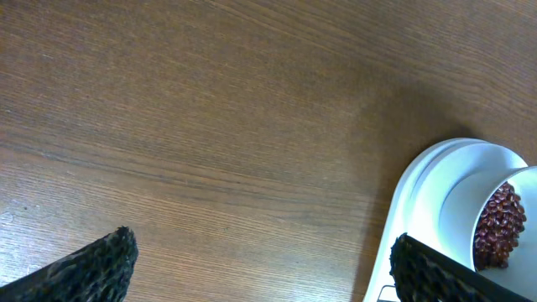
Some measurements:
fingertip-to-bowl seen at [468, 196] lateral offset: 170 millimeters to the right
fingertips to the scale seen at [457, 158]: 238 millimeters
remaining TCP advance to the bowl seen at [468, 196]: 119 millimeters
